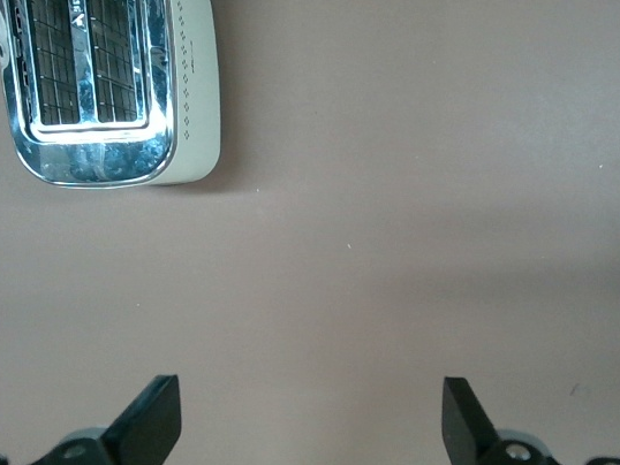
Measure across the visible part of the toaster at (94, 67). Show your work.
Real span: about 21.2 cm
Opposite edges: (1, 73), (217, 60)
Apparent span = sqrt((217 - 1)^2 + (73 - 60)^2) = 216 px
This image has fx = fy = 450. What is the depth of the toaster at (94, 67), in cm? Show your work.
Distance from the camera = focal length * real span / apparent span = 450 * 21.2 / 216 = 44.2 cm
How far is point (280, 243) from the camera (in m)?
0.593
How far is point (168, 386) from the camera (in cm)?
14.3
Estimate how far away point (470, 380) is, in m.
0.618
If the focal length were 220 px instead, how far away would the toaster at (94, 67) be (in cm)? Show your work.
Distance from the camera = focal length * real span / apparent span = 220 * 21.2 / 216 = 21.6 cm
